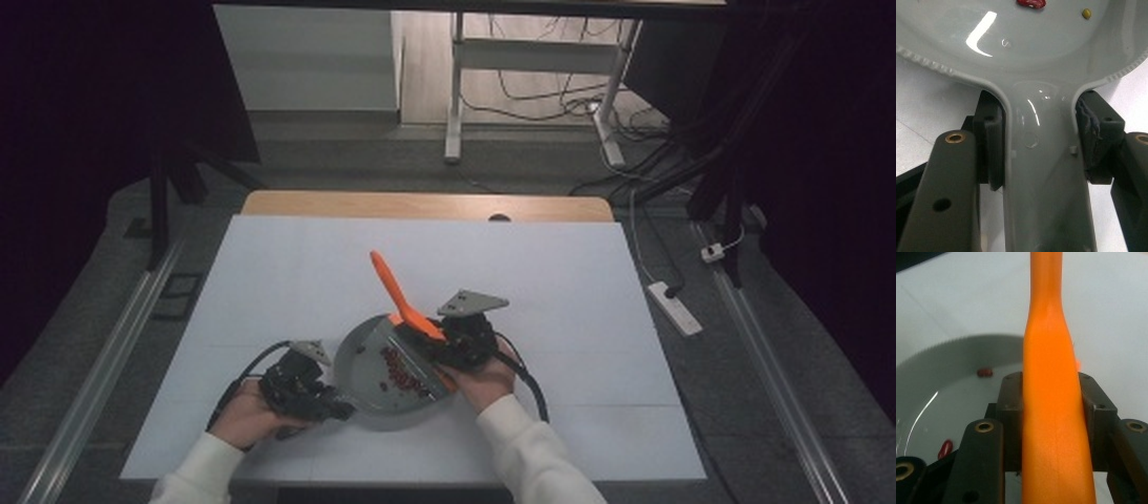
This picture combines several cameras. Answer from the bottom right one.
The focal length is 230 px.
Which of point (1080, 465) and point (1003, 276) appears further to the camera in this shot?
point (1003, 276)

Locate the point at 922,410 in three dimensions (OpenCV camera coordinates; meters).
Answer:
(-0.086, 0.028, 0.200)

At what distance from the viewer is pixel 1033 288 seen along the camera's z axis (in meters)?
0.121

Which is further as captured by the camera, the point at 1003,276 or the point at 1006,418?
the point at 1003,276

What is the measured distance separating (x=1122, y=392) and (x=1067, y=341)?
107mm

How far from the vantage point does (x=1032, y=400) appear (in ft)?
0.279

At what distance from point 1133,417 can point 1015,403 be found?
128mm

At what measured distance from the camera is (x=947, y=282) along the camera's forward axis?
1.083 feet

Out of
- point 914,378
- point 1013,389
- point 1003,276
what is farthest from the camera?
point 1003,276

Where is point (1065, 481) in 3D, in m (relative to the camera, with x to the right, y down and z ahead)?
(0.013, 0.031, 0.067)

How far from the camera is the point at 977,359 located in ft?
0.712

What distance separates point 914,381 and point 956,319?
110mm

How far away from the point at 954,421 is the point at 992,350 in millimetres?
73

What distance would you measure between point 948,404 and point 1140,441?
0.551 feet

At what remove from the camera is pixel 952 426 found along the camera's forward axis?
186 millimetres

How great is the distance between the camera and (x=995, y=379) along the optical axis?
8.31 inches

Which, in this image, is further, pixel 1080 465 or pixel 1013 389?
pixel 1013 389

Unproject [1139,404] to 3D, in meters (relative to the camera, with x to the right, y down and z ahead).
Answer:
(0.092, 0.021, 0.178)

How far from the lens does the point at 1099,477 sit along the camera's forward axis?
14.7 cm

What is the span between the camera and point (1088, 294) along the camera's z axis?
27.7cm

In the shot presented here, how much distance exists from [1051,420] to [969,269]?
0.336 m

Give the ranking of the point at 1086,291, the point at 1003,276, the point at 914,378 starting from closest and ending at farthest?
the point at 914,378 < the point at 1086,291 < the point at 1003,276

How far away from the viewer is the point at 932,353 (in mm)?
198
